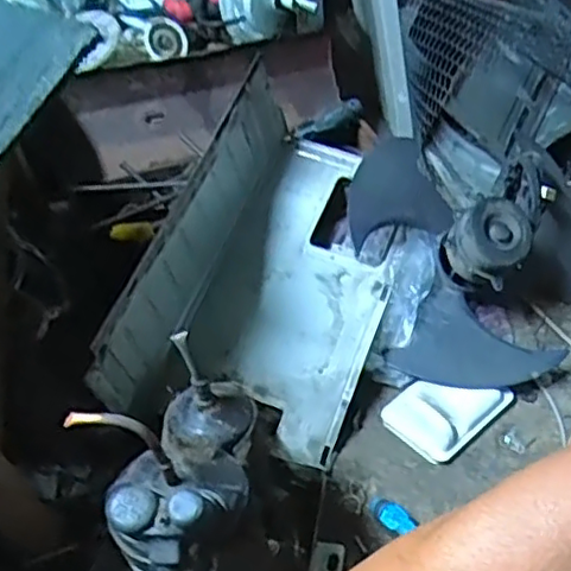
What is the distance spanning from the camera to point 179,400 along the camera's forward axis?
693 millimetres

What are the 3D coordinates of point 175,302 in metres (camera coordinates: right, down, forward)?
(-0.128, 0.028, 0.929)

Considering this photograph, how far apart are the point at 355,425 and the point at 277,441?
11.2 cm

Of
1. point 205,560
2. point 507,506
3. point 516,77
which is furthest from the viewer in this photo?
point 516,77

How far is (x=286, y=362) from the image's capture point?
945 millimetres

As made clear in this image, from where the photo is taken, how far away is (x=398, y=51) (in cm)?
123.4

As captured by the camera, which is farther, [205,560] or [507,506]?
[205,560]

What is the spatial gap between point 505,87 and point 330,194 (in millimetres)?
435

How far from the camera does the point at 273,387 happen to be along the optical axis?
0.929 meters

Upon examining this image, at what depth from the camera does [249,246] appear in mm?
1037

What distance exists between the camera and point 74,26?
69.0 centimetres

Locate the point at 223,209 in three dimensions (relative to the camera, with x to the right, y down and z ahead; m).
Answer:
(-0.073, -0.091, 1.017)

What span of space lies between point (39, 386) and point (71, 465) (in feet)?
0.461

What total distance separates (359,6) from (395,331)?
2.066 feet

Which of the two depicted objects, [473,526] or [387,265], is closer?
[473,526]

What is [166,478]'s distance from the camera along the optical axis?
565 mm

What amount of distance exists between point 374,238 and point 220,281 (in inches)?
8.67

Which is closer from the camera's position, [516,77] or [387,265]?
[387,265]

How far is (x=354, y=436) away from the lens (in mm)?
942

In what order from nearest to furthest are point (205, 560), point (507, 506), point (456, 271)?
point (507, 506) → point (205, 560) → point (456, 271)

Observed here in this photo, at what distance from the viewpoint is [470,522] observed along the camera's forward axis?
0.838 ft

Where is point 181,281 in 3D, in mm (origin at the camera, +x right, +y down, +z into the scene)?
(-121, 4, 936)

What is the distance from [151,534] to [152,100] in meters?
0.808
